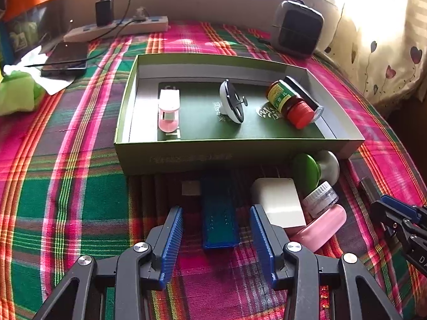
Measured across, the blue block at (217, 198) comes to 0.022 m.
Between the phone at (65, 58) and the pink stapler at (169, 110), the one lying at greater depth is the phone.
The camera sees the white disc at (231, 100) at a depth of 0.171 m.
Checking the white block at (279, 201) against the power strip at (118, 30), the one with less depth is the white block.
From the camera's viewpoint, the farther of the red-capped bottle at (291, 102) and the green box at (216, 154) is the red-capped bottle.
